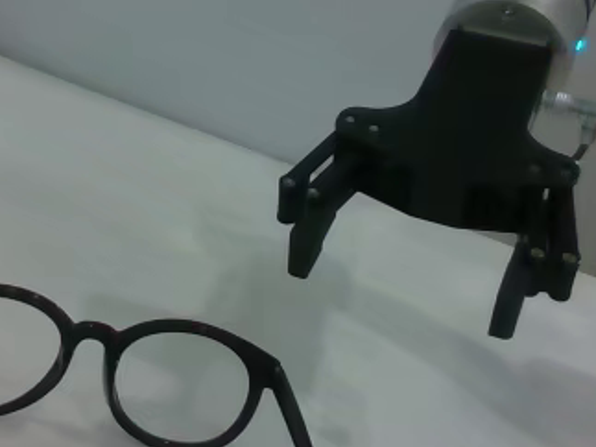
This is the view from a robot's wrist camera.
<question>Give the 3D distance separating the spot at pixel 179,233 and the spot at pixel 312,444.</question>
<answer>about 0.220 metres</answer>
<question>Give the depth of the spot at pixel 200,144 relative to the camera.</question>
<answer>about 0.870 metres</answer>
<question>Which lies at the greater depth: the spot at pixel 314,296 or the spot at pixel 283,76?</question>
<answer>the spot at pixel 283,76</answer>
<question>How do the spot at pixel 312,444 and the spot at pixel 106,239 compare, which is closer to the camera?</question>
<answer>the spot at pixel 312,444</answer>
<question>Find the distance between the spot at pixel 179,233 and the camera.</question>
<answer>about 0.676 metres</answer>
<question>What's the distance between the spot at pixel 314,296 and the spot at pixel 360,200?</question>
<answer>about 0.232 metres</answer>
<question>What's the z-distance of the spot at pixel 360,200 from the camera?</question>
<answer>about 0.874 metres</answer>
